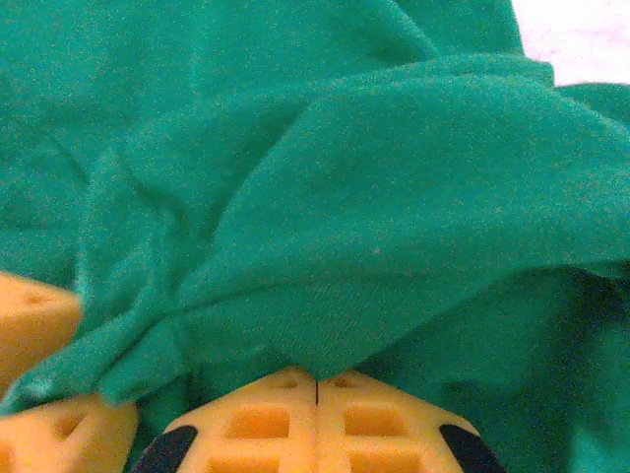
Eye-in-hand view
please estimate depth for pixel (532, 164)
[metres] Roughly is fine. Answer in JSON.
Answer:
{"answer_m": 0.07}
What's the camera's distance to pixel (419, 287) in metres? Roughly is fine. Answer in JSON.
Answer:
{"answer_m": 0.07}
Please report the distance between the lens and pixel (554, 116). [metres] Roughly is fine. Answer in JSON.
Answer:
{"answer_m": 0.07}
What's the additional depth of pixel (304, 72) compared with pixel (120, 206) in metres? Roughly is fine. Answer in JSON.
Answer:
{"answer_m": 0.03}
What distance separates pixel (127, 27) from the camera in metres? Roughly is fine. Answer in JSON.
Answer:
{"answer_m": 0.13}
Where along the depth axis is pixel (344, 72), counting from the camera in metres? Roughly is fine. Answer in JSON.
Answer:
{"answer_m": 0.11}
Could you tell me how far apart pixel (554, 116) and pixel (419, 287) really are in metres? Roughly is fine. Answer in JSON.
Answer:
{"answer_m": 0.04}
